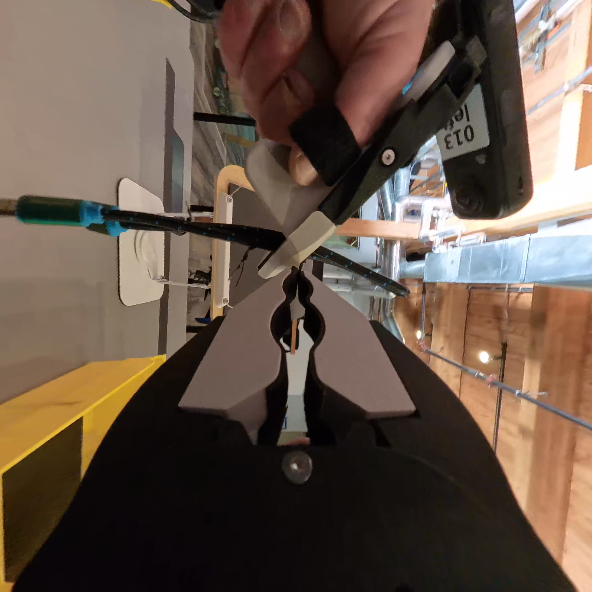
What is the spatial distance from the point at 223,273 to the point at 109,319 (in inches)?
7.80

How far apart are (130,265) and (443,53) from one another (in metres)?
0.511

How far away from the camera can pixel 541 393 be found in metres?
1.946

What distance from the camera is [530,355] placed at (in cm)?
204.8

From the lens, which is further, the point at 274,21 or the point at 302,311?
the point at 302,311

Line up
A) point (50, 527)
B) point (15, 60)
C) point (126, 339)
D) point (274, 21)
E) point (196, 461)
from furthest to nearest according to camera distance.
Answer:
point (126, 339) → point (50, 527) → point (15, 60) → point (274, 21) → point (196, 461)

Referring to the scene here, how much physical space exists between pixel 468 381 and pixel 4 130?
4.024m

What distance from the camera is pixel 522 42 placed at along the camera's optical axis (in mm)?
2211

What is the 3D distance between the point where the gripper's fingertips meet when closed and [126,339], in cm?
45.3

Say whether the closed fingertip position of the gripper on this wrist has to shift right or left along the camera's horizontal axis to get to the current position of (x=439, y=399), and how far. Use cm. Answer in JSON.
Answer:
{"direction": "right", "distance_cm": 3.9}

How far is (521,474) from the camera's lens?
83.47 inches

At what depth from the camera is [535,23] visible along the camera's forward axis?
2.093 metres

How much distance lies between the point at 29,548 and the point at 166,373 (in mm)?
395

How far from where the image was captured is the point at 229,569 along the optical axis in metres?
0.038

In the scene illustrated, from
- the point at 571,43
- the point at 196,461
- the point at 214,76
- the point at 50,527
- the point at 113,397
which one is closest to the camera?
the point at 196,461

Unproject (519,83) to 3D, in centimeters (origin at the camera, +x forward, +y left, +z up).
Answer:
(12.8, -11.5, 10.9)

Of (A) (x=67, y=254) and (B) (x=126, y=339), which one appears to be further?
(B) (x=126, y=339)

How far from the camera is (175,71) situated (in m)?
0.615

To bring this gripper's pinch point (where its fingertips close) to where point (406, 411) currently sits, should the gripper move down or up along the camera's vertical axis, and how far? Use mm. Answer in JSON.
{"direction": "down", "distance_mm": 45}

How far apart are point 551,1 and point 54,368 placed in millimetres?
3909

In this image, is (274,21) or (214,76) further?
(214,76)

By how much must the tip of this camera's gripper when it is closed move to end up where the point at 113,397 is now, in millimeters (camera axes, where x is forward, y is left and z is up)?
(226, 278, -169)

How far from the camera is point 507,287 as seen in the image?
2.627 metres

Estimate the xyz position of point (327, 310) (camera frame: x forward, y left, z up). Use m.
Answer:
(0.100, -0.013, -0.006)

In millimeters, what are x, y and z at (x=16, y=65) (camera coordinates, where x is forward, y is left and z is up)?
(252, 283, 233)

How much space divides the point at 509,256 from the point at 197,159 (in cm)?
311.6

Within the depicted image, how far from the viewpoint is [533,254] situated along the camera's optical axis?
63.26 inches
